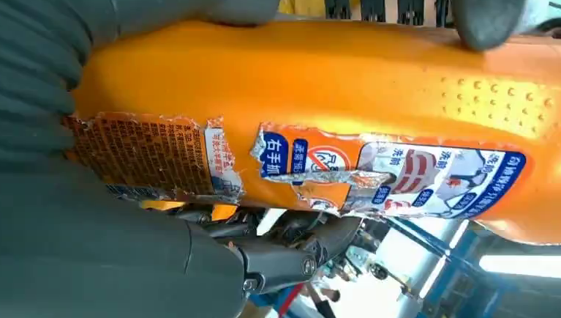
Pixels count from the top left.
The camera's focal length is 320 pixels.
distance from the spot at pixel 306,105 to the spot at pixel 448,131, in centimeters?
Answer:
5.2 centimeters
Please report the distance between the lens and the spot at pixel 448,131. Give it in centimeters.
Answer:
11.2 centimeters
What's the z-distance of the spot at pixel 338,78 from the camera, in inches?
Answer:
4.5 inches
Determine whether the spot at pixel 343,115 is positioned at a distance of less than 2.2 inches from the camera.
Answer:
no
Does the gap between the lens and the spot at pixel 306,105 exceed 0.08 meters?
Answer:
yes
